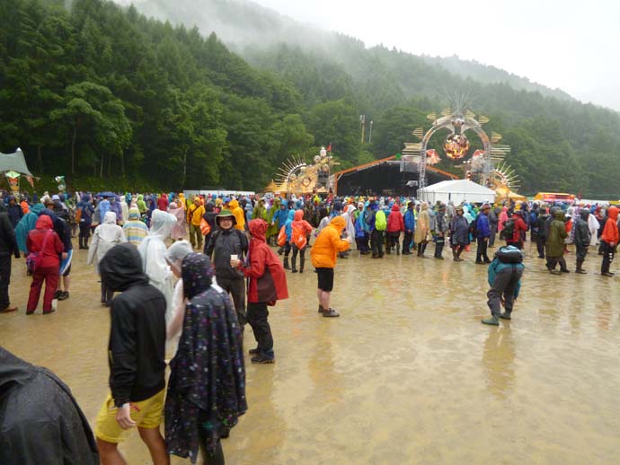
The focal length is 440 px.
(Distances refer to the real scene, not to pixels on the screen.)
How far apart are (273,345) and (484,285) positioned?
560 cm

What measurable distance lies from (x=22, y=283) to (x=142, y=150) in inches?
1349

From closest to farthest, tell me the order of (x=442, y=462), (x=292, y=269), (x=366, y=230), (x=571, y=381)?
(x=442, y=462) → (x=571, y=381) → (x=292, y=269) → (x=366, y=230)

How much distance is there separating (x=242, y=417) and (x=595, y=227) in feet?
50.5

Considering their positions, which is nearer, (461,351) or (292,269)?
(461,351)

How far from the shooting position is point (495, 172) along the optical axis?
114 feet

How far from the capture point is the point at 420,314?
694 centimetres

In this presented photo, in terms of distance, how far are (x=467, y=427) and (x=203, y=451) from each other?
7.09 feet

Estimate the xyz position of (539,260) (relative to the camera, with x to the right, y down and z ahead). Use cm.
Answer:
(678, 84, 1290)

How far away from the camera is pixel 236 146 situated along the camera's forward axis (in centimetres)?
4816

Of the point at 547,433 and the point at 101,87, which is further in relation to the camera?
the point at 101,87

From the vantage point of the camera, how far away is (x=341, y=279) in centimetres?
959

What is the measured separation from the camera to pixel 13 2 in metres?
34.3

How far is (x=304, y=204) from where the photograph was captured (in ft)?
55.1

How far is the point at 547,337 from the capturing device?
19.5 ft

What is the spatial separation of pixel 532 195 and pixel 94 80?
224 ft

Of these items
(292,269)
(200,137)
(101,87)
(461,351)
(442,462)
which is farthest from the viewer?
(200,137)

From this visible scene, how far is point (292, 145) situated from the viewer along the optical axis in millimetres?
58219

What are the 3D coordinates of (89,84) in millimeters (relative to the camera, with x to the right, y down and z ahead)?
(-15767, -10565, 31234)

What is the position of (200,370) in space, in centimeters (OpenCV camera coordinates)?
(-62, 79, 249)

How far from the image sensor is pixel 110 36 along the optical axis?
1571 inches

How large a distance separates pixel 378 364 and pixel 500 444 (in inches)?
65.6

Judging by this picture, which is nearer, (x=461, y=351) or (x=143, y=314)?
(x=143, y=314)
